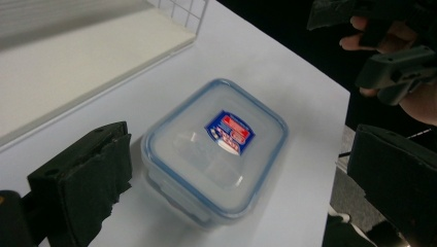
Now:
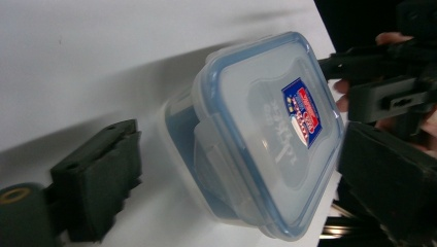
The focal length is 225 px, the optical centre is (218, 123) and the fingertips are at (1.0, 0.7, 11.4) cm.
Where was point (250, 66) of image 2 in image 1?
[174, 126]
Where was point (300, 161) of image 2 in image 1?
[233, 166]
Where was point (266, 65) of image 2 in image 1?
[187, 118]
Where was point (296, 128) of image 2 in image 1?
[224, 146]
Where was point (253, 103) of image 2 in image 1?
[180, 148]
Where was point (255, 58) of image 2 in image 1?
[177, 119]
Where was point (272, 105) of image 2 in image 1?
[197, 141]
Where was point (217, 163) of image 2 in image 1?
[170, 190]
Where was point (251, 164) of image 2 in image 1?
[186, 183]
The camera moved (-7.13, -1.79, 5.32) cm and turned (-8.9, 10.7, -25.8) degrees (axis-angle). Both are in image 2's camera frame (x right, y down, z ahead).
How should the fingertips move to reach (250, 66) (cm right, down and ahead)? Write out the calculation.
Same point in image 1: (174, 126)
Lens distortion: small
Without the rotation = (174, 126) rotated by (8.9, -10.7, 25.8) degrees = (140, 60)
Parallax in x = 140 - 250 = -110 px
Pixels from centre = 140 - 218 = -78 px
Depth = (focal length * move right - pixels from centre * move ahead) / parallax = (225 * (-7.13) - (-78) * 5.32) / (-110) = (-1604.25 - (-414.96)) / (-110) = -1189.29 / (-110) = 10.8 cm
Right of the camera = (x - centre x) * depth / focal length = (250 - 218) * 10.8 / 225 = 1.5 cm
Down from the camera = (y - centre y) * depth / focal length = (66 - 123) * 10.8 / 225 = -2.7 cm
From the fingertips = (right, down, depth) - fingertips = (1.5, -2.7, 10.8) - (1.0, 0.7, 11.4) = (0.5, -3.4, -0.6) cm
Would the fingertips close on that exact spot? no
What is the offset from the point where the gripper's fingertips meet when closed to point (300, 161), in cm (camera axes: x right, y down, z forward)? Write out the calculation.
Same point in image 1: (233, 166)
Lens distortion: small
Without the rotation = (233, 166) rotated by (8.9, -10.7, 25.8) degrees = (180, 125)
Parallax in x = 180 - 300 = -120 px
Pixels from centre = 180 - 218 = -38 px
Depth = (focal length * move right - pixels from centre * move ahead) / parallax = (225 * (-7.13) - (-38) * 5.32) / (-120) = (-1604.25 - (-202.16)) / (-120) = -1402.09 / (-120) = 11.7 cm
Right of the camera = (x - centre x) * depth / focal length = (300 - 218) * 11.7 / 225 = 4.3 cm
Down from the camera = (y - centre y) * depth / focal length = (161 - 123) * 11.7 / 225 = 2.0 cm
From the fingertips = (right, down, depth) - fingertips = (4.3, 2.0, 11.7) - (1.0, 0.7, 11.4) = (3.3, 1.3, 0.3) cm
Would the fingertips close on that exact spot? maybe
